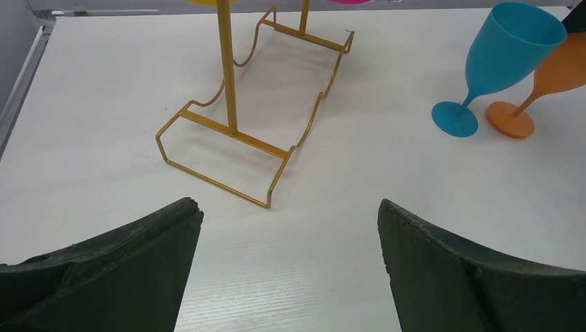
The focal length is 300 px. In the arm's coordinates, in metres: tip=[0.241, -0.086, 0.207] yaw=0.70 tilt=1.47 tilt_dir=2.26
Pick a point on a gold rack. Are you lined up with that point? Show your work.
Gold rack: at (229, 131)
Spot straight below the gripper: (277, 290)
Offset right in the picture ≈ -0.069 m
Offset up in the picture ≈ 0.172 m
Picture right, in the arm's axes = (cos(yaw), sin(yaw)) = (cos(0.70), sin(0.70)) = (0.765, 0.644)
Picture up, in the arm's axes = (-sin(yaw), cos(yaw)) = (-0.644, 0.765)
Move = offset right * picture right + offset up * picture up = -0.069 * (0.765, 0.644) + 0.172 * (-0.644, 0.765) = (-0.164, 0.087) m
Goal = tip + move = (0.241, -0.086) + (-0.164, 0.087) = (0.077, 0.001) m
Length of the move = sqrt((-0.164)^2 + 0.087^2) = 0.186 m
Lined up (within 0.02 m)? 0.186 >= 0.02, so no
